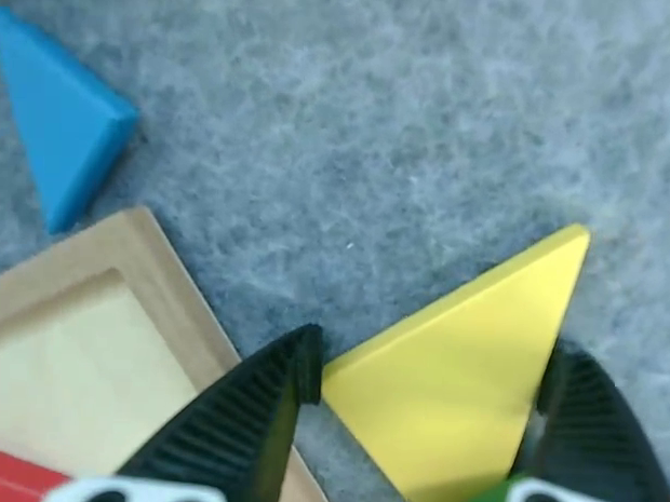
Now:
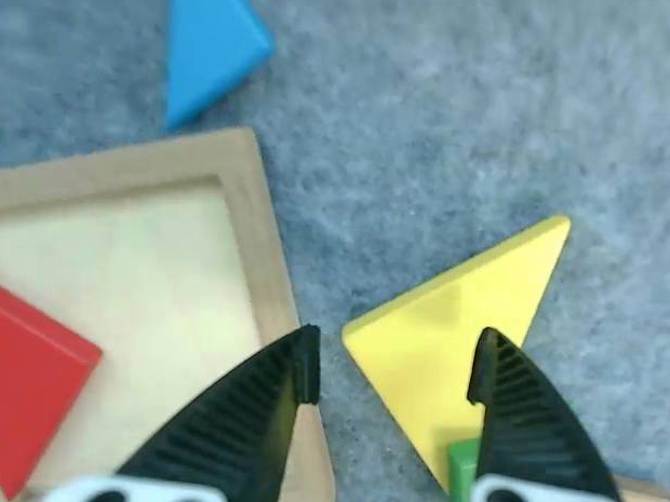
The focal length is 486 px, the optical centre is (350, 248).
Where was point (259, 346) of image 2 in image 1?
hidden
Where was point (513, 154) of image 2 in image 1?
[442, 148]
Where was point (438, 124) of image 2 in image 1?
[344, 140]
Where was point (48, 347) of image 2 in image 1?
[19, 489]
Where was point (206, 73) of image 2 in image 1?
[67, 163]
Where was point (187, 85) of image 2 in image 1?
[53, 182]
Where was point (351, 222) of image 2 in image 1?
[286, 275]
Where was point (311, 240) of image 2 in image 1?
[251, 306]
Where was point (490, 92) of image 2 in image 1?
[389, 85]
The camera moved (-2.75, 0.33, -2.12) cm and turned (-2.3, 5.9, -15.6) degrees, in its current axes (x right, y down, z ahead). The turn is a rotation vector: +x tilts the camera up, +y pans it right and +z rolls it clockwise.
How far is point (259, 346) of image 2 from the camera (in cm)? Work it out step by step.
Same point in image 1: hidden, so can't triangulate
Depth: about 14.7 cm
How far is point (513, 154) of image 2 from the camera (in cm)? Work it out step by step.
Same point in image 1: (442, 148)
Lens distortion: small
Corrected for the turn = (442, 148) rotated by (2.3, -5.9, 15.6) degrees = (418, 151)
Disparity in x = 418 - 513 = -95 px
Pixels from centre = 418 - 350 = 68 px
Depth = (focal length * move right - pixels from centre * move ahead) / disparity = (486 * (-2.75) - 68 * (-2.12)) / (-95) = (-1336.5 - (-144.16)) / (-95) = -1192.34 / (-95) = 12.6 cm
